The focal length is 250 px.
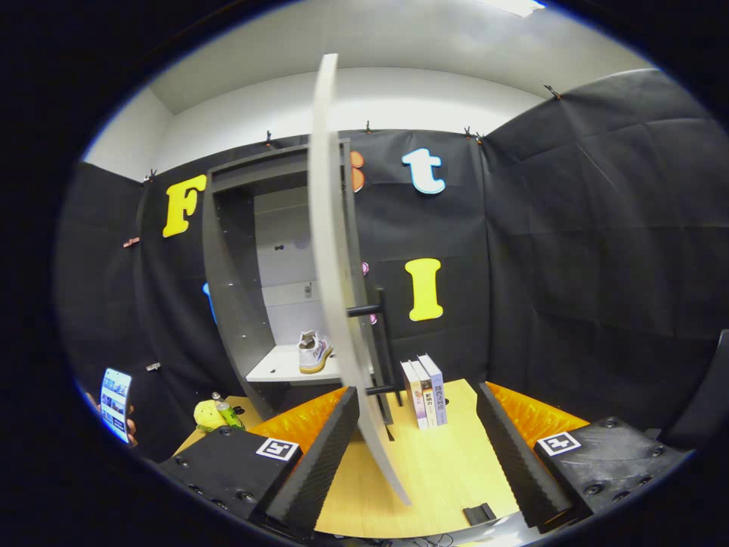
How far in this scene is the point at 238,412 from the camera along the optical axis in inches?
31.65

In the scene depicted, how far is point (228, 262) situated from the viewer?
627 mm

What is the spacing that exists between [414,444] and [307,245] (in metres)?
0.812

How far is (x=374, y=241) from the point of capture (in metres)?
1.063

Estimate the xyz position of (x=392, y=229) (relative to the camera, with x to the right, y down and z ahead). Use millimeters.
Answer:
(119, -224, 1072)

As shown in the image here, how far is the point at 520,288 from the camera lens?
0.953 metres

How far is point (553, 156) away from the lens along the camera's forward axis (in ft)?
2.107

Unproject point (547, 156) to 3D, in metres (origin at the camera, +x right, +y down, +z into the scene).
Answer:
(0.676, -0.548, 0.673)

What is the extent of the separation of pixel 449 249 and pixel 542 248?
42.7 cm

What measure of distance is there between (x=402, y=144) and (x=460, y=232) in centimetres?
57.9

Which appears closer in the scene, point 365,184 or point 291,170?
point 291,170

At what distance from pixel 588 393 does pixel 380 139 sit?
1.586 metres

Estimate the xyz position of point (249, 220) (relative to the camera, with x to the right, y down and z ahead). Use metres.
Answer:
(-0.410, -0.209, 0.791)

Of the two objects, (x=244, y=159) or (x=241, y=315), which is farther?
(x=241, y=315)

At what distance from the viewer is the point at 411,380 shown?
643 mm

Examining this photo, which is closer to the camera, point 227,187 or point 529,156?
point 227,187

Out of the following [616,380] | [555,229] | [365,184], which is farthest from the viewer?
[365,184]

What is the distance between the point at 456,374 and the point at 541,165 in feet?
3.969

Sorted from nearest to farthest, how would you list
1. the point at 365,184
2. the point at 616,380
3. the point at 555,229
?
the point at 616,380, the point at 555,229, the point at 365,184

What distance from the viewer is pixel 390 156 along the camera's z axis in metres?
1.059

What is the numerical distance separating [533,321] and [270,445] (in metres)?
1.130

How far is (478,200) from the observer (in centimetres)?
110.6

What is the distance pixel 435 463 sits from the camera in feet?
1.497
